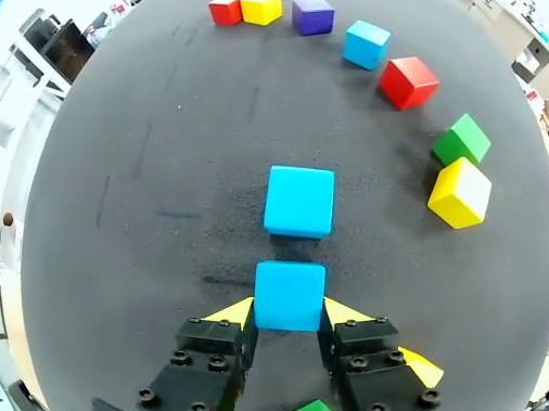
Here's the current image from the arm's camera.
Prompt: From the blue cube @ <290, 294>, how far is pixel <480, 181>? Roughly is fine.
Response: Around 0.13 m.

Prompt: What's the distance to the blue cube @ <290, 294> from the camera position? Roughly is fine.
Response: It's about 0.09 m away.

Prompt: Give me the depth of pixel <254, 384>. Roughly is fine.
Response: Roughly 0.11 m.

